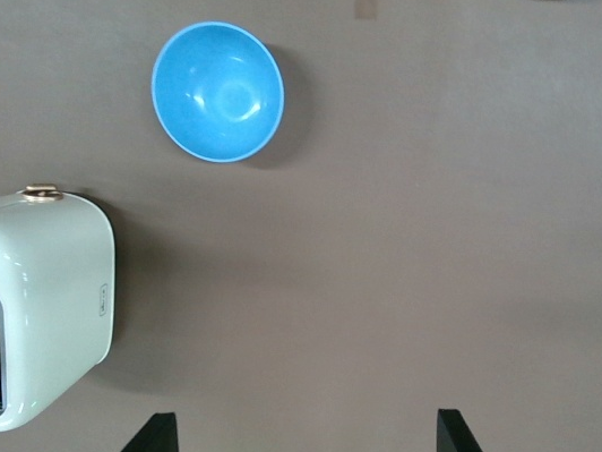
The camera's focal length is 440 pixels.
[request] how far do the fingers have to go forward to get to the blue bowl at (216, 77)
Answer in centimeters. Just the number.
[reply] 33.1
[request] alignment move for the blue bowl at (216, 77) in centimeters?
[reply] left by 12.1 and up by 22.4
